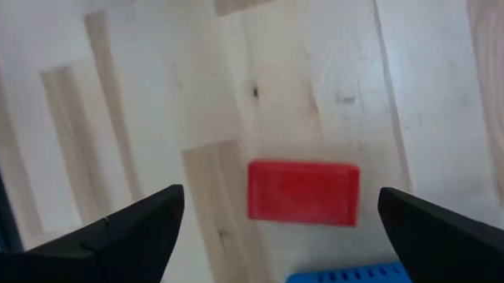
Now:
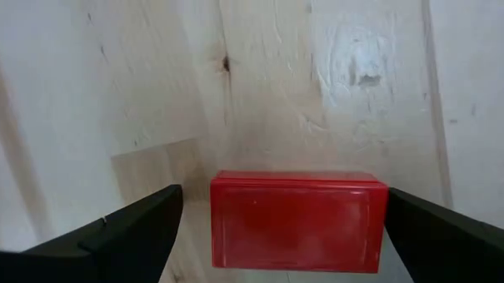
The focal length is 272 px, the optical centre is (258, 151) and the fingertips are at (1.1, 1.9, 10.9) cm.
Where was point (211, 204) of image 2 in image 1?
[245, 178]
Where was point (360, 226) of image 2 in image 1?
[342, 195]
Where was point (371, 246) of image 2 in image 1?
[350, 209]
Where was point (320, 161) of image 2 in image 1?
[318, 153]
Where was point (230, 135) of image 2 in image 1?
[258, 137]
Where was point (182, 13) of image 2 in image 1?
[228, 62]
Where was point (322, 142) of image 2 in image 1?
[319, 141]
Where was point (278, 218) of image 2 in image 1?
[288, 188]
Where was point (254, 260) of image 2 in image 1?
[272, 215]
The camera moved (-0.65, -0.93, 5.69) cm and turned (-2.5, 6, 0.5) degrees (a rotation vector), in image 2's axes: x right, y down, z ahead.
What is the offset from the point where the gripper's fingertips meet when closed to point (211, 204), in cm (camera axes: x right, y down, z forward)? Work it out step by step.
Match in image 1: (245, 178)
Lens distortion: small
Without the rotation = (245, 178) rotated by (2.5, -6, -0.5) degrees = (216, 167)
Shift in y = 167 - 204 = -37 px
Pixels from centre = 167 - 151 = 16 px
Depth = (focal length * move down - pixels from centre * move ahead) / shift = (272 * (-0.93) - 16 * 5.69) / (-37) = (-252.96 - 91.04) / (-37) = -344 / (-37) = 9.3 cm
Right of the camera = (x - centre x) * depth / focal length = (211 - 258) * 9.3 / 272 = -1.6 cm
Down from the camera = (y - centre y) * depth / focal length = (204 - 151) * 9.3 / 272 = 1.8 cm
Offset = (right, down, depth) - fingertips = (-1.6, 1.8, 9.3) - (1.1, 1.9, 10.9) = (-2.7, -0.1, -1.6) cm
If I closed now, would that point be between the fingertips? maybe
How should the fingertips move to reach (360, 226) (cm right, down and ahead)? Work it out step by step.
Match in image 1: (342, 195)
Lens distortion: small
Without the rotation = (342, 195) rotated by (2.5, -6, -0.5) degrees = (312, 181)
Shift in x = 312 - 360 = -48 px
Pixels from centre = 312 - 258 = 54 px
Depth = (focal length * move right - pixels from centre * move ahead) / shift = (272 * (-0.65) - 54 * 5.69) / (-48) = (-176.8 - 307.26) / (-48) = -484.06 / (-48) = 10.1 cm
Right of the camera = (x - centre x) * depth / focal length = (360 - 258) * 10.1 / 272 = 3.8 cm
Down from the camera = (y - centre y) * depth / focal length = (226 - 151) * 10.1 / 272 = 2.8 cm
Offset = (right, down, depth) - fingertips = (3.8, 2.8, 10.1) - (1.1, 1.9, 10.9) = (2.7, 0.9, -0.8) cm
If I closed now, would that point be between the fingertips? maybe
